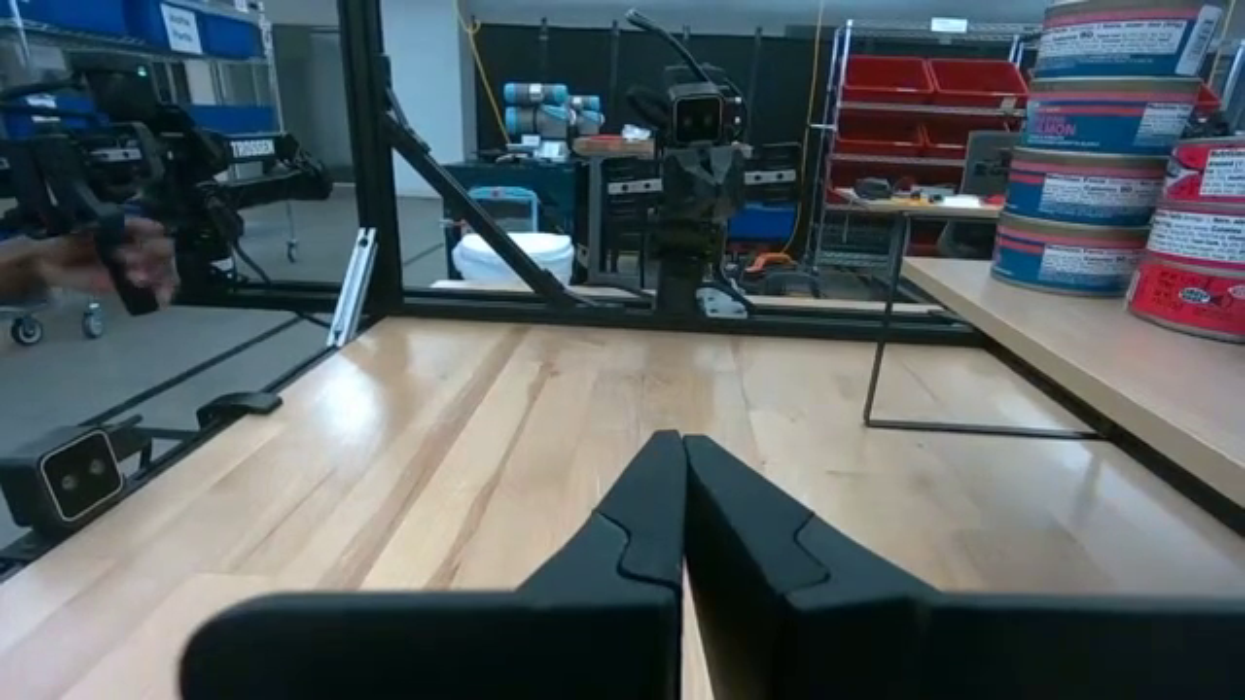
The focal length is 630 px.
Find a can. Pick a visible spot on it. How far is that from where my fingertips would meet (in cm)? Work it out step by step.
Where the fingertips would meet: pixel (686, 461), depth ≈ 10.9 cm
Can: pixel (1074, 187), depth ≈ 37.2 cm
Ahead = object depth − fingertip depth = 37.2 − 10.9 = 26.3 cm
Right of the fingertips ≈ 25.9 cm
Down from the fingertips ≈ -11.9 cm
Total distance = √(ahead² + right² + down²) = √(26.3² + 25.9² + (-11.9)²) = 38.8 cm
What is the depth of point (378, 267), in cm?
76.1
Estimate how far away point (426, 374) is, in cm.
61.7
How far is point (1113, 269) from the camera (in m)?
0.38
